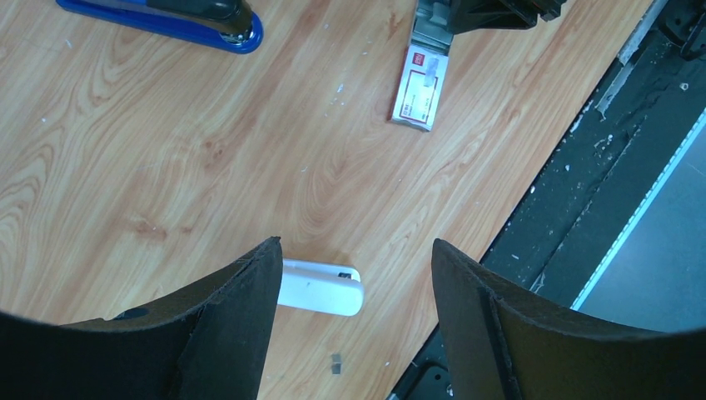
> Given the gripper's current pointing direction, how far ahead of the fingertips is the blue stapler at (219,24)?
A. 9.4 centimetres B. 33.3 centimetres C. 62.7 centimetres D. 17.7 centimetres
D.
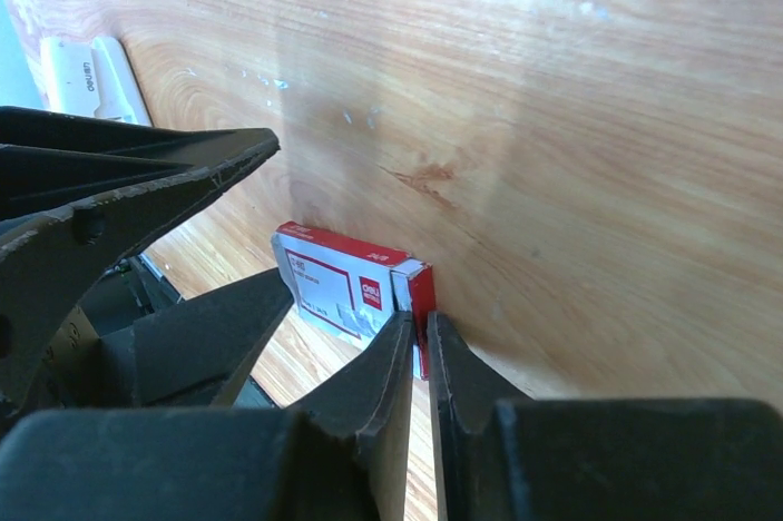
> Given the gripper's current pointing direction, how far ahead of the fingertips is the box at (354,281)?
1.6 centimetres
